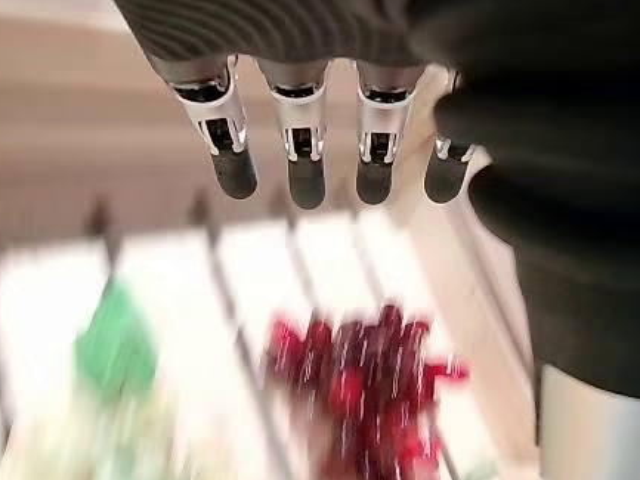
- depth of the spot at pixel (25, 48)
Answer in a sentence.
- The camera depth at the spot at pixel (25, 48) is 24.4 cm.
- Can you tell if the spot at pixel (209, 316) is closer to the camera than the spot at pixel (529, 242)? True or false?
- False.
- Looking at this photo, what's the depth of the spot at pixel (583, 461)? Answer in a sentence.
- The distance from the camera to the spot at pixel (583, 461) is 6.9 cm.
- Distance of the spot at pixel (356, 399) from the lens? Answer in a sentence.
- From where the picture was taken, the spot at pixel (356, 399) is about 32.3 cm away.
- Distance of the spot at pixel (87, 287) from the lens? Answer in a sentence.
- Measured from the camera, the spot at pixel (87, 287) is 33.7 cm away.
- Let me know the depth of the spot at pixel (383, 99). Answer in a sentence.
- The estimated depth of the spot at pixel (383, 99) from the camera is 14.4 cm.
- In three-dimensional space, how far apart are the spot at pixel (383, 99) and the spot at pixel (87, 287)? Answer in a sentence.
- Measured in 3D, the distance from the spot at pixel (383, 99) to the spot at pixel (87, 287) is 27.8 cm.
